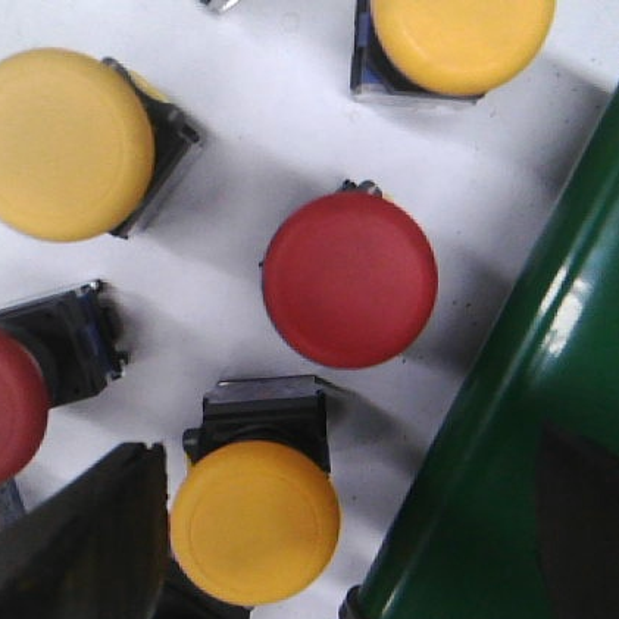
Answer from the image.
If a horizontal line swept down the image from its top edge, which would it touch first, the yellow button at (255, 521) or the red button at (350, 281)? the red button
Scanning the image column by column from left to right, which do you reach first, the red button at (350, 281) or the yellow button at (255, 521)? the yellow button
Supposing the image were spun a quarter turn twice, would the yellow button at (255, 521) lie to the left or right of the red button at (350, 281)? right
